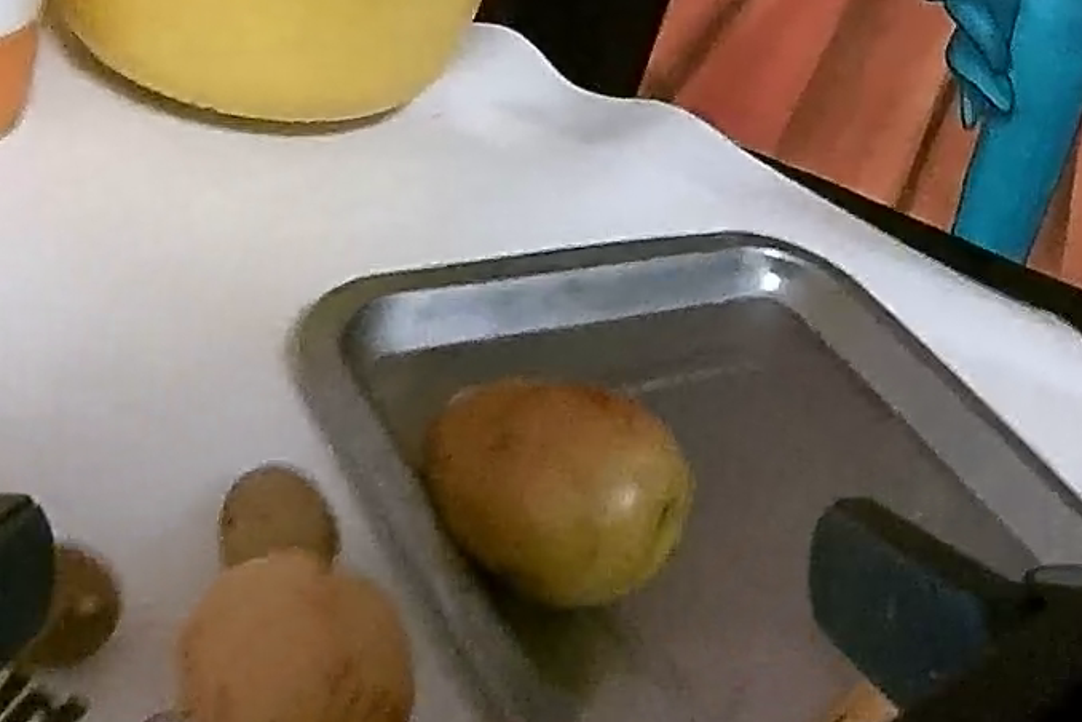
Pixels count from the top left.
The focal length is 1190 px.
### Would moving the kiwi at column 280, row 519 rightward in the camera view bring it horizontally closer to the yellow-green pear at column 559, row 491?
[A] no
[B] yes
B

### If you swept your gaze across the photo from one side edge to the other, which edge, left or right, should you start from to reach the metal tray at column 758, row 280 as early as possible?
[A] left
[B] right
B

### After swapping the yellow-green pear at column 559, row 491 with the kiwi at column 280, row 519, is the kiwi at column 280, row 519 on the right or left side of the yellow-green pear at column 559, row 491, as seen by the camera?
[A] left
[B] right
B

